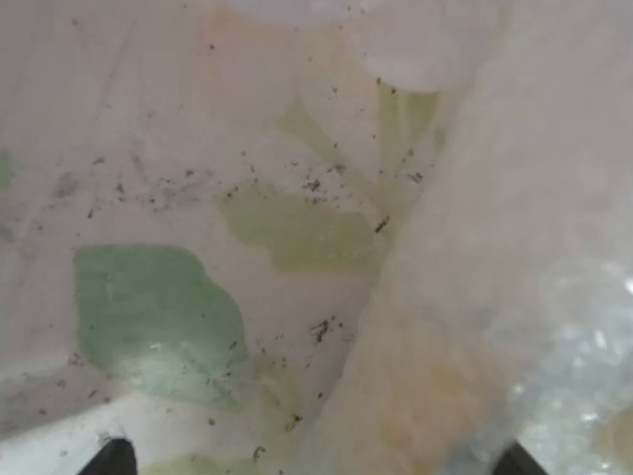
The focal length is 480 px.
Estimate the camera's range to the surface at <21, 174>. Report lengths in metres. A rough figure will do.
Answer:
0.09 metres
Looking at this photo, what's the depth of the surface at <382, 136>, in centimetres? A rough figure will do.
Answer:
12 centimetres
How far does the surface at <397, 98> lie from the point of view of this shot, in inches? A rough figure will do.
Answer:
4 inches
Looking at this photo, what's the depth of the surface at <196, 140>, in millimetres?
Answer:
99 millimetres
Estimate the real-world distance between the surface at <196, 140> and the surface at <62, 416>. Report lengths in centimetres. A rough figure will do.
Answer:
6 centimetres
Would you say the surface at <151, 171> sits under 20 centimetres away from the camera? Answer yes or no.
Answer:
yes
